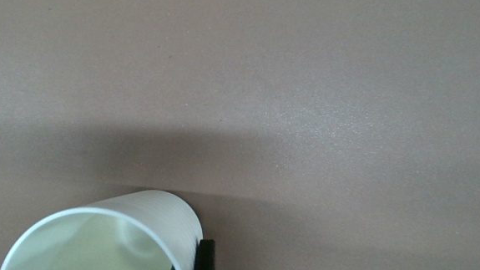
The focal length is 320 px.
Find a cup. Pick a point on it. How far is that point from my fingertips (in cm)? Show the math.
Where the fingertips would meet: pixel (196, 256), depth ≈ 16.4 cm
Cup: pixel (123, 239), depth ≈ 20.1 cm
Forward = object depth - fingertip depth = 20.1 - 16.4 = 3.7 cm
Right of the fingertips ≈ -4.7 cm
Down from the fingertips ≈ 0.3 cm
Straight-line distance = sqrt(forward^2 + right^2 + down^2) = sqrt(3.7^2 + (-4.7)^2 + 0.3^2) = 6.0 cm
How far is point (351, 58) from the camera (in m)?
0.188
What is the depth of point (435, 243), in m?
0.184
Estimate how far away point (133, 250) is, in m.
0.201
